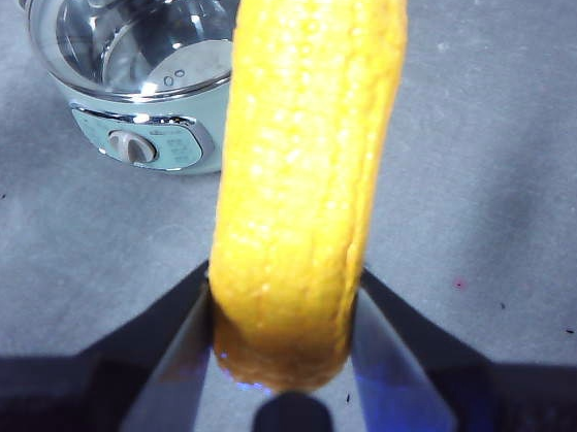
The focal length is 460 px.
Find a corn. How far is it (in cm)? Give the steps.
Location: (305, 154)
Edge pixels: (224, 152), (378, 169)
Span in pixels = sqrt((378 - 224)^2 + (169 - 152)^2) = 155 px
Actual span ≈ 3.4 cm
Distance from the camera = focal length * actual span / span in pixels = 460 * 3.4 / 155 = 10.1 cm
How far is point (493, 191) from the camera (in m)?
0.433
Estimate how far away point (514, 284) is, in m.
0.393
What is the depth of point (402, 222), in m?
0.428
